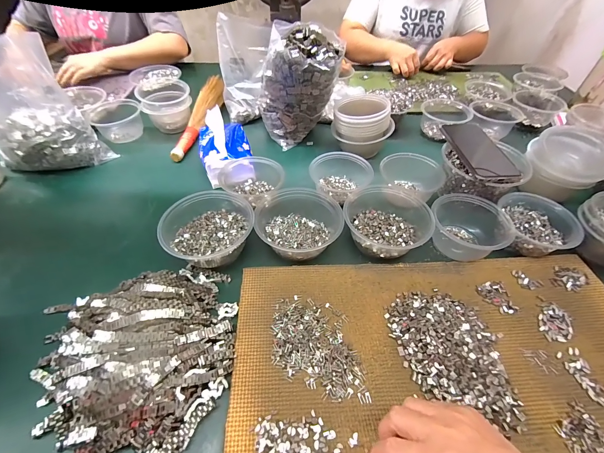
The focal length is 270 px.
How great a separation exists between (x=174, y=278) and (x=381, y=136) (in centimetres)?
50.2

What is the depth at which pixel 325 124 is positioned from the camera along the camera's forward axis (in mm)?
705

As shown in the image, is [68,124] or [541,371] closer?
[541,371]

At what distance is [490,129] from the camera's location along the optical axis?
0.693 meters

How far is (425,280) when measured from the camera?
40.9 centimetres

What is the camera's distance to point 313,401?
0.300m

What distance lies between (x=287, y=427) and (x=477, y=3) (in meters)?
1.258

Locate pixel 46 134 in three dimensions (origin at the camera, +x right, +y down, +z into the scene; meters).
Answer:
(-0.475, -0.172, 0.511)

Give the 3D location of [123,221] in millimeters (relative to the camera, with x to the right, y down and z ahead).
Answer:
(-323, -9, 496)

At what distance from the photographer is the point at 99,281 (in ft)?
1.354

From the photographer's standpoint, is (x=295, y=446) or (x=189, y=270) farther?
(x=189, y=270)

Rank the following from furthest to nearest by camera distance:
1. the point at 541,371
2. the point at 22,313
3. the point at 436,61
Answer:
the point at 436,61
the point at 22,313
the point at 541,371

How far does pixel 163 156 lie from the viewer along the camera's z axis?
0.627 metres

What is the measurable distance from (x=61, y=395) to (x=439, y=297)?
46.2 cm

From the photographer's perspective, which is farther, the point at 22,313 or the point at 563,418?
the point at 22,313

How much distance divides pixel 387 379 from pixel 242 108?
0.661 m

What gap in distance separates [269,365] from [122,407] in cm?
15.1

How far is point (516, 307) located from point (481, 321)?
0.203 feet

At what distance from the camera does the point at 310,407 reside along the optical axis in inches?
11.67

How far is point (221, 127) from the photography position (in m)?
0.546

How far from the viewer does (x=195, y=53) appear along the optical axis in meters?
1.527

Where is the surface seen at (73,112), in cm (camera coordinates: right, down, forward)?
(-46.6, -23.2, 55.9)

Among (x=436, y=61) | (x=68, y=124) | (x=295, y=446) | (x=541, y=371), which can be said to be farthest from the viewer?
(x=436, y=61)
